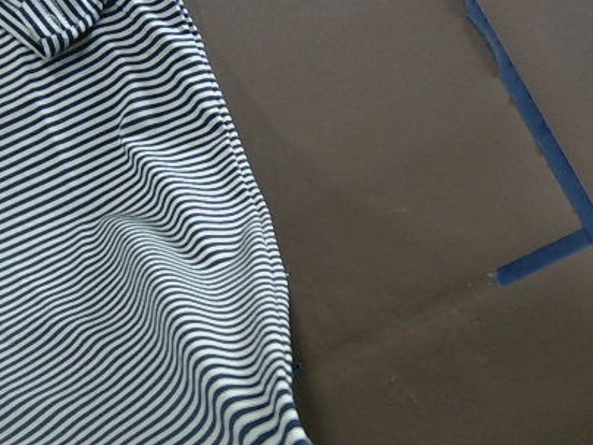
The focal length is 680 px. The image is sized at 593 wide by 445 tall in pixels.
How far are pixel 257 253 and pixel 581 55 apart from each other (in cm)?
21.4

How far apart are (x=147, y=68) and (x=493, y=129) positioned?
0.201 metres

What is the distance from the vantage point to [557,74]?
1.260 feet

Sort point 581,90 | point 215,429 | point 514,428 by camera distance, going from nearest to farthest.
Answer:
point 215,429, point 514,428, point 581,90

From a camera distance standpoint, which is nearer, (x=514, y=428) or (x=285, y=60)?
(x=514, y=428)

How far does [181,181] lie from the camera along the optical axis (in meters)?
0.373

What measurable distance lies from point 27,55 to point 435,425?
0.317 meters

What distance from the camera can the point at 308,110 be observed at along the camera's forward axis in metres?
0.396

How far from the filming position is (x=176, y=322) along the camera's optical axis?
1.065 ft

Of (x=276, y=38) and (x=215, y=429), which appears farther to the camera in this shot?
(x=276, y=38)

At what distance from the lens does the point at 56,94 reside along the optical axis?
39.8 cm

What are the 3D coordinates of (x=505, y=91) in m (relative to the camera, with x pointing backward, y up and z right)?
(-0.386, 0.074, 0.118)

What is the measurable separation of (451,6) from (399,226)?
0.133 meters

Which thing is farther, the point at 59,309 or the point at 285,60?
the point at 285,60

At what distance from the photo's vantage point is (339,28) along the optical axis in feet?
1.318

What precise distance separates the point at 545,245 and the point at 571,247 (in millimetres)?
14

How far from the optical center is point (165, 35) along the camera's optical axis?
388 mm

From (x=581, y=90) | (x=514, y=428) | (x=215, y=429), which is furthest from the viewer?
(x=581, y=90)

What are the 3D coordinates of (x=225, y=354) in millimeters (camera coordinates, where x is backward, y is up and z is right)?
(-305, -59, -32)

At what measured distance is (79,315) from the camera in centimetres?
36.9

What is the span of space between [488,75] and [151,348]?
0.239 m

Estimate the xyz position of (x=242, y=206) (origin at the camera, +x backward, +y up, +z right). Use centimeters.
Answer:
(-36.5, 0.9, -2.9)

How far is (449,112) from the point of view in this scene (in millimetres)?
387
